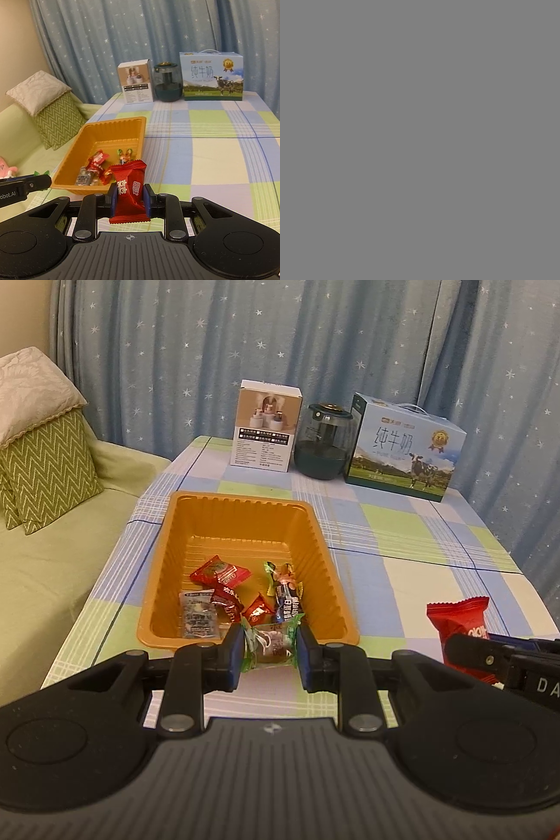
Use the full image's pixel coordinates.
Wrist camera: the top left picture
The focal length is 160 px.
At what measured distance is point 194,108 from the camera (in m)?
0.611

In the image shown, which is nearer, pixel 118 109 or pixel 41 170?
pixel 118 109

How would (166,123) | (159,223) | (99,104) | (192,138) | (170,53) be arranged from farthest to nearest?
(99,104) > (170,53) > (166,123) > (192,138) > (159,223)

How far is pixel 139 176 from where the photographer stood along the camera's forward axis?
14.2 centimetres

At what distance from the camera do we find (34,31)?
113.6 centimetres

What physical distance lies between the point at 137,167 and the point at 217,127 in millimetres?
437

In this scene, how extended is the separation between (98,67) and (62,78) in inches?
17.84

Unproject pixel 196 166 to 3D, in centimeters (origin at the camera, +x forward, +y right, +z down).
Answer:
(38.4, 14.3, 6.6)

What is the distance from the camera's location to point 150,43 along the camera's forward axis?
0.860 meters

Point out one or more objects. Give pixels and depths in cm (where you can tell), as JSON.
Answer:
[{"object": "blue milk carton box", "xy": [212, 77], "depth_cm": 59.1}, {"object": "red snack packet", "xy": [129, 185], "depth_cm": 13.2}, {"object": "orange plastic tray", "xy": [130, 126], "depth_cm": 50.9}, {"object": "dark green glass jar", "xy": [168, 82]}, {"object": "white product box", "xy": [137, 82], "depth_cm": 68.3}, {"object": "pink plush toy", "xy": [6, 170], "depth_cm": 92.5}]

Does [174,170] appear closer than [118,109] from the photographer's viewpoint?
Yes

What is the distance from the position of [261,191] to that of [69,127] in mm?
1306

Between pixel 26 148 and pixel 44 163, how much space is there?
27.9 cm

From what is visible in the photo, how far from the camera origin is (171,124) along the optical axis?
0.550 m

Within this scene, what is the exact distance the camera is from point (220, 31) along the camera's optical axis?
63.6 cm

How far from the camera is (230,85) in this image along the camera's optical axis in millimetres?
585

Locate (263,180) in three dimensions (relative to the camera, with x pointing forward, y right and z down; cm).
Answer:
(29.9, 30.3, 9.1)

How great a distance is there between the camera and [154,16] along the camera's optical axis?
0.727 meters
